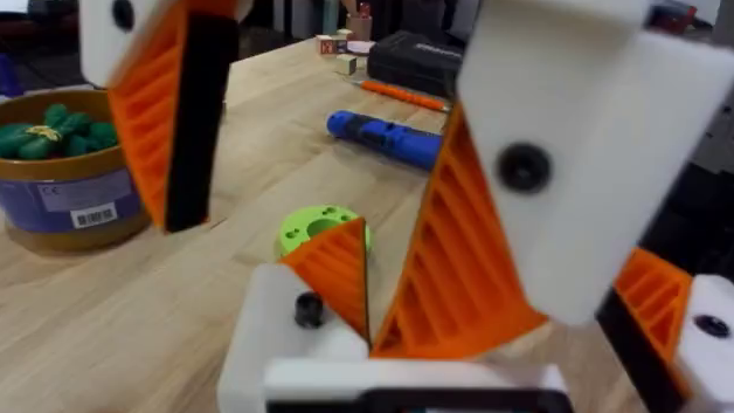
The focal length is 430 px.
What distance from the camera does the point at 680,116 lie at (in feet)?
0.250

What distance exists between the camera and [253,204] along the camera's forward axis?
46.2cm

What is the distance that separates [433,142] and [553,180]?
46.2 centimetres

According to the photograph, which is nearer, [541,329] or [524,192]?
[524,192]

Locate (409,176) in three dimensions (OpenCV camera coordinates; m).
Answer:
(0.055, -0.039, 0.551)

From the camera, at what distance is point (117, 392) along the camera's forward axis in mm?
279

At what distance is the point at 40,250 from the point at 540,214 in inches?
16.79

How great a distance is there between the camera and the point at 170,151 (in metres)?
0.166

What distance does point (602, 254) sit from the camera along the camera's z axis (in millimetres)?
90

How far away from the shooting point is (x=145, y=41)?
15.4 cm

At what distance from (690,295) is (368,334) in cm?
11.8

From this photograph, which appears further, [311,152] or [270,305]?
[311,152]

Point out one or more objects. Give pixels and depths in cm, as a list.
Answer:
- blue screwdriver (387, 136): 56.2 cm
- bucket (66, 197): 33.1 cm

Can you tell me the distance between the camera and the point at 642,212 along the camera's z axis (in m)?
0.084

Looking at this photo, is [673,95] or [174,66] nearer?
[673,95]

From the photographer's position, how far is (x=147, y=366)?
0.296m

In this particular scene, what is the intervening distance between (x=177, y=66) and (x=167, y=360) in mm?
230

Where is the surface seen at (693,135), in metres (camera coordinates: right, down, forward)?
(0.059, -0.013, 0.077)
